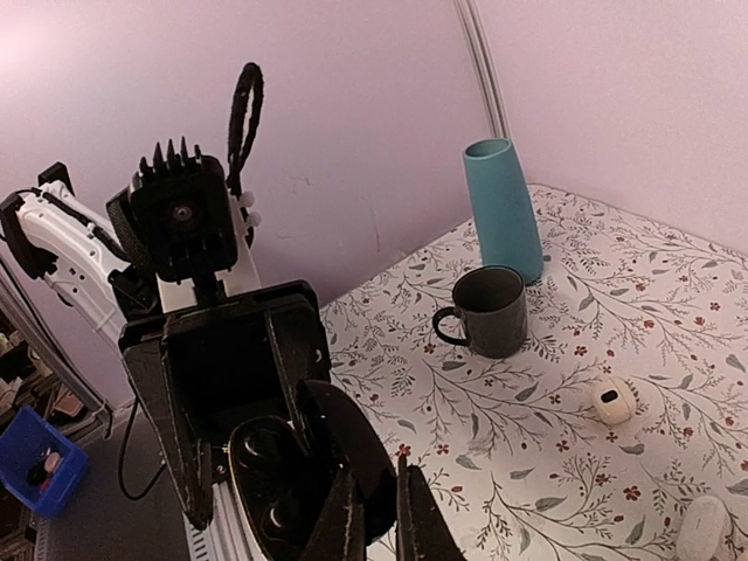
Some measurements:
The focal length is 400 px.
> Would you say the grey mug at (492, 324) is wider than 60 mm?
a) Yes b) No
a)
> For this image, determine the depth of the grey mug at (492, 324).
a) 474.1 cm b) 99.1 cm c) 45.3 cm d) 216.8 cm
c)
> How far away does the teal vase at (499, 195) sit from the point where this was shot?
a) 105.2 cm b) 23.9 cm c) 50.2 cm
c)
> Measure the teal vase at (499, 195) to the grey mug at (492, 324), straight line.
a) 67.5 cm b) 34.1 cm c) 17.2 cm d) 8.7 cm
c)
